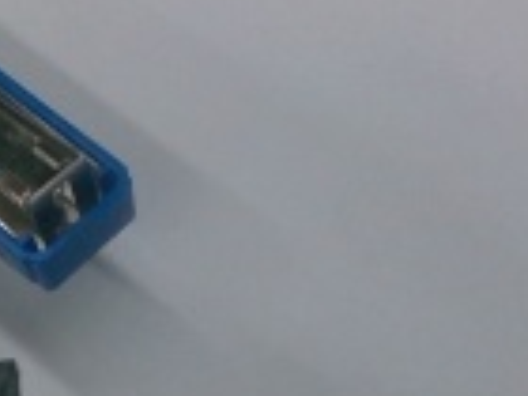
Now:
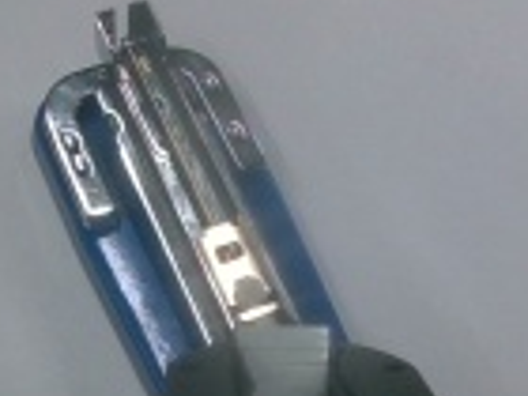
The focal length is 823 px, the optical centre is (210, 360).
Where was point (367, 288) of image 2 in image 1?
out of view
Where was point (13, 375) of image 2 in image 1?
out of view
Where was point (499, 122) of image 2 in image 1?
out of view
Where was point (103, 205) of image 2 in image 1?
out of view
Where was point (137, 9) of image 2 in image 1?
out of view
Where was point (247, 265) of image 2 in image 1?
out of view
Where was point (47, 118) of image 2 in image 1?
out of view
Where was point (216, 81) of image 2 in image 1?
out of view
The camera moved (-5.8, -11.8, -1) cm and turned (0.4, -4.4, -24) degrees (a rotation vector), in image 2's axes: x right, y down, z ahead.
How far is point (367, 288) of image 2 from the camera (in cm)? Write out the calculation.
In image 1: out of view, so can't triangulate
Estimated depth ≈ 23.0 cm
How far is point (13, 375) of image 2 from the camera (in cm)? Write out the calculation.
In image 1: out of view, so can't triangulate
Estimated depth ≈ 21.3 cm
